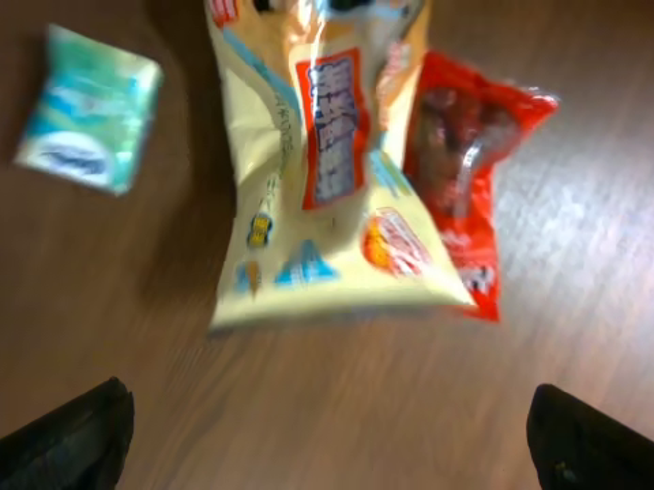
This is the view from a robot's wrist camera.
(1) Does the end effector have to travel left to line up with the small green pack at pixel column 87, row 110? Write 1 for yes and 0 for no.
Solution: 1
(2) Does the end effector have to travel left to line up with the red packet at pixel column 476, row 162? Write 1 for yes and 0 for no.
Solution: 0
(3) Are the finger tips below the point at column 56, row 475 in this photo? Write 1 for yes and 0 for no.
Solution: 0.
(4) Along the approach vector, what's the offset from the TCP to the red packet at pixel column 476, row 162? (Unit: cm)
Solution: Roughly 18.7 centimeters.
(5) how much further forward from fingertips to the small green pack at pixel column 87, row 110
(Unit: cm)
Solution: 18.1 centimeters more.
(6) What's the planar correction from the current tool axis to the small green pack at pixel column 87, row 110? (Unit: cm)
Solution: It's 13.5 centimeters left and 3.7 centimeters up.
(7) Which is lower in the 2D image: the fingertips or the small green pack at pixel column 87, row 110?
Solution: In the 2D image, the fingertips appear lower than the small green pack at pixel column 87, row 110.
